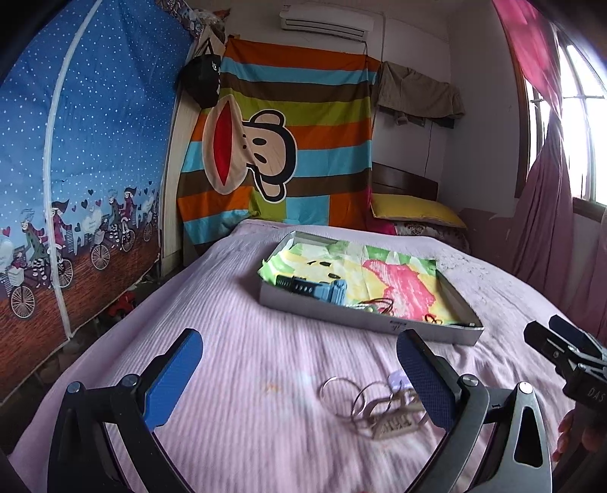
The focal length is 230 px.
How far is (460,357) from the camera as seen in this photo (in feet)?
0.81

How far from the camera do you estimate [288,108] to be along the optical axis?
4.714ft

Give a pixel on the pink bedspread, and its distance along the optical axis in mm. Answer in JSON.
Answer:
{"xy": [247, 360], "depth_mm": 197}

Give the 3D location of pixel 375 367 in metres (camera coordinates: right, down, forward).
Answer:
(0.083, 0.112, 0.229)

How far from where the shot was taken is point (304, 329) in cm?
27.0

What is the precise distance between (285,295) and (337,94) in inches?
71.12

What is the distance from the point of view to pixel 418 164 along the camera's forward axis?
1.64 m

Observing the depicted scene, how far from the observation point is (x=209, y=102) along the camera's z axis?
110.0 centimetres

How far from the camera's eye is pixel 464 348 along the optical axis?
0.26 meters

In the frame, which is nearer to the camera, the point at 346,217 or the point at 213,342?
the point at 213,342

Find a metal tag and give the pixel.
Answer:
(376, 402)

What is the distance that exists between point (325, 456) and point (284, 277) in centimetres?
21.9

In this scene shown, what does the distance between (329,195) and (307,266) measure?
1205mm

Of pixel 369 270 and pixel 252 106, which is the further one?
pixel 252 106

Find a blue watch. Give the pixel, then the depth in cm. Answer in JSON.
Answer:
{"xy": [323, 290], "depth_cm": 27.5}

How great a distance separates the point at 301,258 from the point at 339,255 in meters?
0.09

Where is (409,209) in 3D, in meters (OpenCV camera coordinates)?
(0.671, -0.336, 1.293)

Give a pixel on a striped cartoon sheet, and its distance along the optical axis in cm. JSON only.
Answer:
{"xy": [288, 133], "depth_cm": 148.4}

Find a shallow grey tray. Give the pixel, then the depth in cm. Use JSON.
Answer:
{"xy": [330, 310], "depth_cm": 27.8}

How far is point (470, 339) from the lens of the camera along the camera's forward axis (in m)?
0.27

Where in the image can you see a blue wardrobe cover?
(76, 171)

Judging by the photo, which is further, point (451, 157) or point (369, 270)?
point (451, 157)

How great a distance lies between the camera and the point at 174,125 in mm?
990
